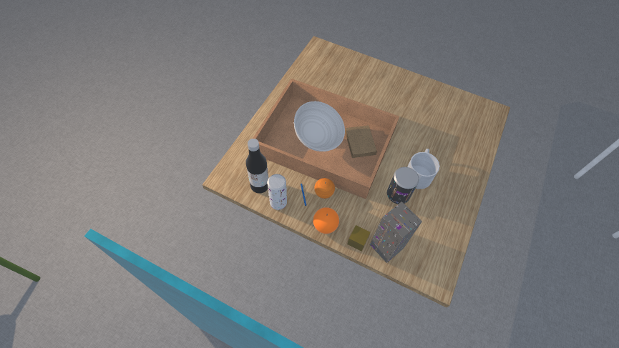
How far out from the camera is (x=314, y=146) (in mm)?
1250

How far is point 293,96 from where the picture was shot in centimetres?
142.3

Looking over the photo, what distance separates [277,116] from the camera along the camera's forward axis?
1.35 m

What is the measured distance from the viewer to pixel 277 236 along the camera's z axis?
207.1 centimetres

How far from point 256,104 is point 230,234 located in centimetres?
90.4

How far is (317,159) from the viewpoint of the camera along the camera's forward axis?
50.63 inches

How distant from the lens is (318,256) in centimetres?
202.4

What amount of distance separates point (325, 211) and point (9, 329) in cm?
170.7

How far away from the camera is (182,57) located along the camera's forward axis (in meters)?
2.73

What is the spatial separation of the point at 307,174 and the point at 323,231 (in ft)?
0.71

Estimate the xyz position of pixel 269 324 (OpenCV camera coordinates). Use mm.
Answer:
(-190, 713, 1846)

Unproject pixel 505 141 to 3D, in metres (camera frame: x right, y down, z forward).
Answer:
(1.227, -0.206, 2.442)

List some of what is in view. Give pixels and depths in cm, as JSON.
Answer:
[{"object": "can", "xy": [277, 191], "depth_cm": 108.6}, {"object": "box", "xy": [394, 231], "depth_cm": 96.5}, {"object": "bottle", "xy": [257, 168], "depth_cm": 109.5}, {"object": "cube", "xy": [358, 238], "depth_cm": 110.3}]

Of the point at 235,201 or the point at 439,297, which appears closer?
the point at 439,297

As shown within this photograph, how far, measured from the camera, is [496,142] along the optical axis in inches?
53.08

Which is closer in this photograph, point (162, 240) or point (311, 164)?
point (311, 164)

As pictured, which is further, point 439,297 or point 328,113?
point 328,113

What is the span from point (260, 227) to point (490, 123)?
124.2 cm
